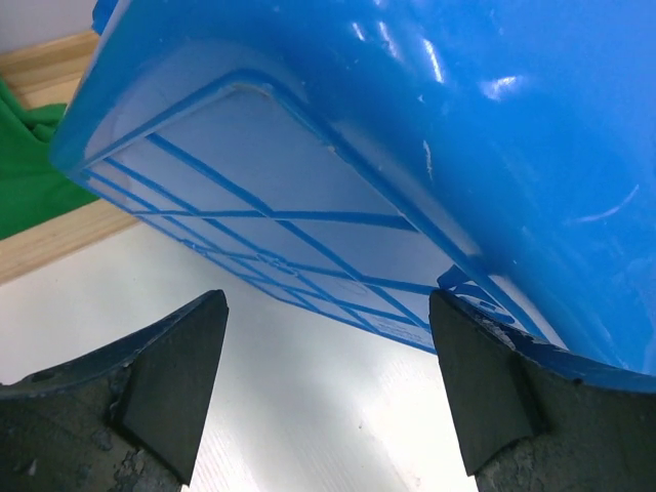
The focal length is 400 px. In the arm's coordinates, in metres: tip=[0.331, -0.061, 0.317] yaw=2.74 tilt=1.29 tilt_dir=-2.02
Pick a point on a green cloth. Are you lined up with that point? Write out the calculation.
Green cloth: pixel (37, 194)
Spot straight below the gripper: (288, 374)
Error right in the picture ≈ -0.276 m
Error up in the picture ≈ 0.179 m
Picture right, in the arm's axes = (cos(yaw), sin(yaw)) = (cos(2.74), sin(2.74)) = (-0.920, 0.391)
Picture up, in the arm's axes = (-sin(yaw), cos(yaw)) = (-0.391, -0.920)
Move = error right * picture right + error up * picture up = -0.276 * (-0.920, 0.391) + 0.179 * (-0.391, -0.920) = (0.184, -0.273) m
Goal = tip + move = (0.331, -0.061) + (0.184, -0.273) = (0.515, -0.334) m
Distance to move = sqrt(0.184^2 + (-0.273)^2) = 0.329 m
Lined up (within 0.02 m)? 0.329 >= 0.02, so no
